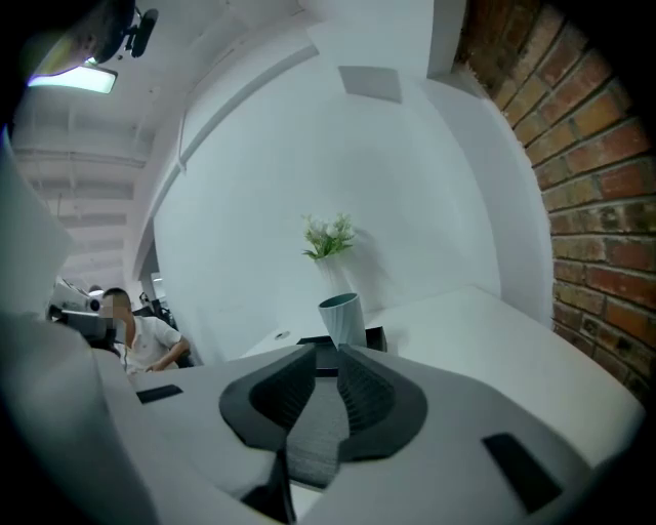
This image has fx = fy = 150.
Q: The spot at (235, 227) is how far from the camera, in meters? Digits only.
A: 0.693
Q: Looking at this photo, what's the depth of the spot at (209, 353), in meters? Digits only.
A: 0.990
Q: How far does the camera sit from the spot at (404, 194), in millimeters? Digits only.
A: 448
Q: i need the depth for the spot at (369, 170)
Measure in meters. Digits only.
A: 0.473
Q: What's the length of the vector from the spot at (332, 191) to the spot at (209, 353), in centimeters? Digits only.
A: 148.6
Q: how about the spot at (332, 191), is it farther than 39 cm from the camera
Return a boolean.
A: True
